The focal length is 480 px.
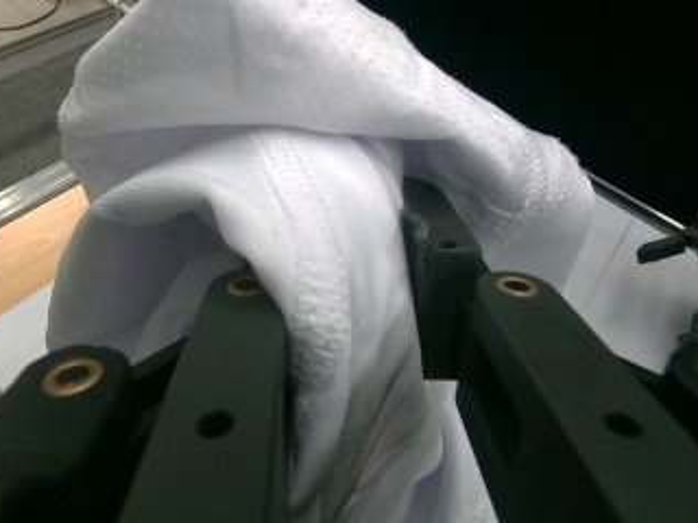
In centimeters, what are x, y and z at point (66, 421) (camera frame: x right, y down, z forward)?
(-3.4, 1.9, 5.5)

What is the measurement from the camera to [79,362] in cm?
6.4

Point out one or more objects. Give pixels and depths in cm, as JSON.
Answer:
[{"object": "fabric", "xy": [321, 271], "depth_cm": 8.0}]

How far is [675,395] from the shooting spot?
6.7 cm

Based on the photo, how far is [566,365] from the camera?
0.065m

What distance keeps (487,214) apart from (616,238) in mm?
552

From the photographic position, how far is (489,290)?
0.082 m

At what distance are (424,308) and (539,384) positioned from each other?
3.3 centimetres

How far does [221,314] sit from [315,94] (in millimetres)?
48

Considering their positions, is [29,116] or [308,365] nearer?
[308,365]

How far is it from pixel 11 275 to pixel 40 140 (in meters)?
1.168

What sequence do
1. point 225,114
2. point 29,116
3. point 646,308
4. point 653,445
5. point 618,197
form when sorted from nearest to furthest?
point 653,445 → point 225,114 → point 646,308 → point 618,197 → point 29,116

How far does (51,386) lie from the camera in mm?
60

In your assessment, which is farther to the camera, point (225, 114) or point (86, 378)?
point (225, 114)

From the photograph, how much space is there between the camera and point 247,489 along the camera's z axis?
0.156 ft

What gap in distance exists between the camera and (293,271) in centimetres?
8.0

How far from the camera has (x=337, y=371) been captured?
3.05 inches

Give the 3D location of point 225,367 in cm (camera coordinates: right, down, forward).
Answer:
(-1.7, 1.4, 6.4)
